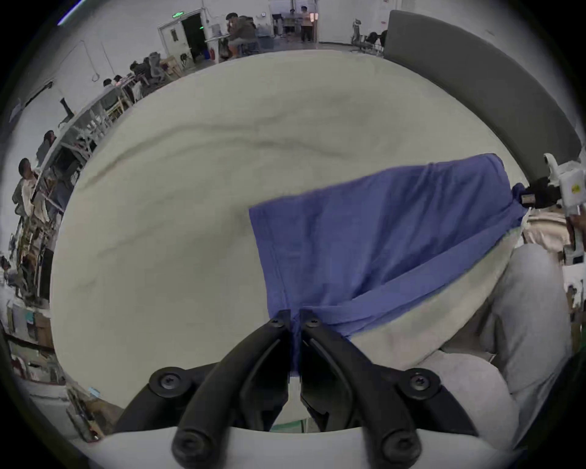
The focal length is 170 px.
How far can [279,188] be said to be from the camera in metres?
0.20

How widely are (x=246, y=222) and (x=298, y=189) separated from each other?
0.07 meters

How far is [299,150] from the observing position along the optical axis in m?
0.23

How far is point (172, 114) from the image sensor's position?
336mm

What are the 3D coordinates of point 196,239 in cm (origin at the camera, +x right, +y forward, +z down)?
(-11.4, 18.5, 0.5)

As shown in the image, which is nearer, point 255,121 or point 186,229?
point 186,229

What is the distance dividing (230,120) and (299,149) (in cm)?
17.2

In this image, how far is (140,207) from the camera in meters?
0.20

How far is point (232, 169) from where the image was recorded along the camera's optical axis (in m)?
0.22

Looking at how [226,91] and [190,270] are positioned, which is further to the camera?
[226,91]

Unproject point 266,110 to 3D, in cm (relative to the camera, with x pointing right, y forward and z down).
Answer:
(-5.4, 28.5, -24.6)

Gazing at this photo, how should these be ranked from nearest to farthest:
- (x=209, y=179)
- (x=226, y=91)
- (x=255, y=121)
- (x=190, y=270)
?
(x=190, y=270)
(x=209, y=179)
(x=255, y=121)
(x=226, y=91)

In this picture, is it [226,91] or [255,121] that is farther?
[226,91]

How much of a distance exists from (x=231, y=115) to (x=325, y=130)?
0.641 ft

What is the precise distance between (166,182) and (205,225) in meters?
0.12

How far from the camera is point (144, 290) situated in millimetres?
158

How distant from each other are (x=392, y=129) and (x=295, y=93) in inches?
9.22

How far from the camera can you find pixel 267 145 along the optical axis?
0.776 feet

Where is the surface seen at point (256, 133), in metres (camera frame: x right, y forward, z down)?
(-0.061, 0.252, -0.168)

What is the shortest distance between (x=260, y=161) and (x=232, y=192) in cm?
5.9

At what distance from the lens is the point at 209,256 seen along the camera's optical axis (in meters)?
0.18

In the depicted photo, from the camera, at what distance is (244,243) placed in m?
0.18

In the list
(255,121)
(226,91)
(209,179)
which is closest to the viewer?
(209,179)
